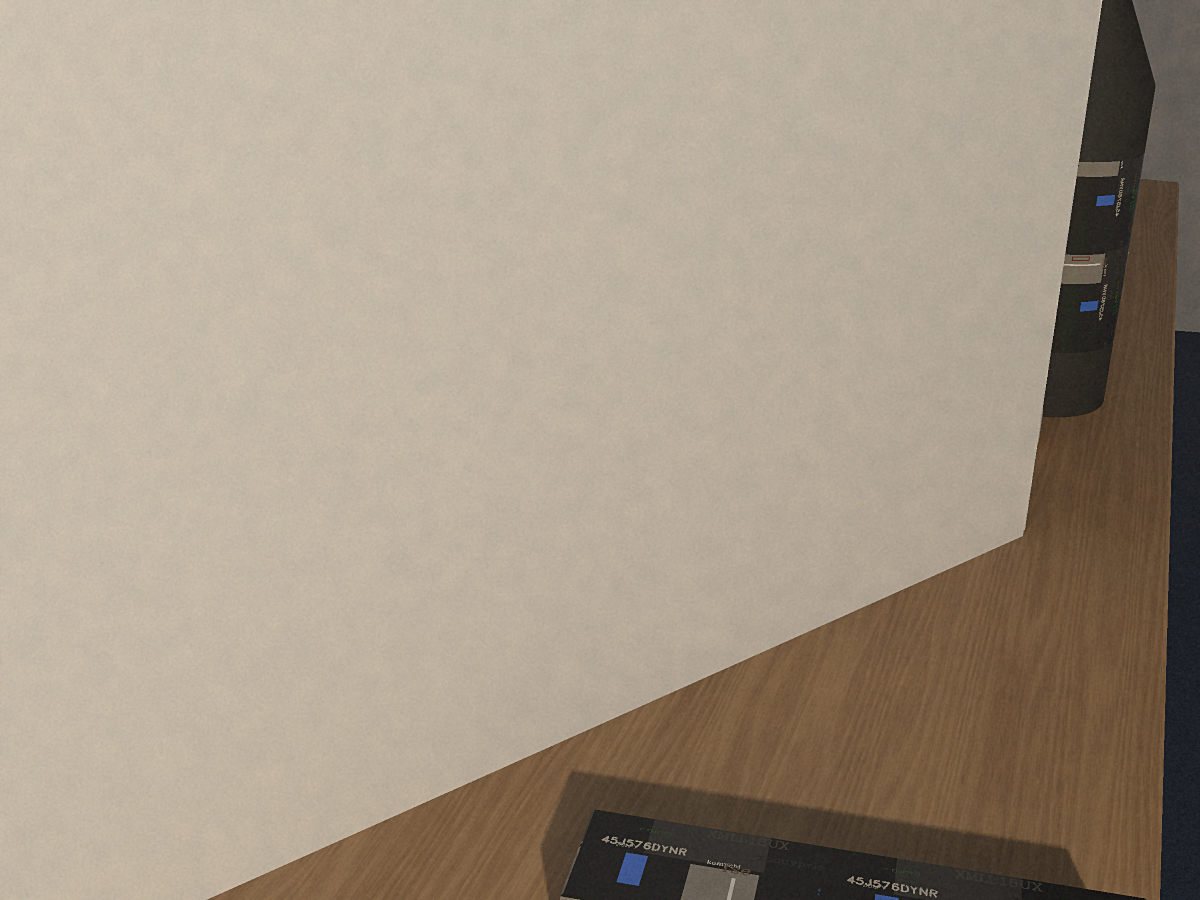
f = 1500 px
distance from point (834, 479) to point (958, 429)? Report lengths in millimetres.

78 mm

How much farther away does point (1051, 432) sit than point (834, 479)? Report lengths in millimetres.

219 mm

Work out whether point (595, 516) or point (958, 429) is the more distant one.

point (958, 429)

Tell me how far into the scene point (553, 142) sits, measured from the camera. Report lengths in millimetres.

481 mm

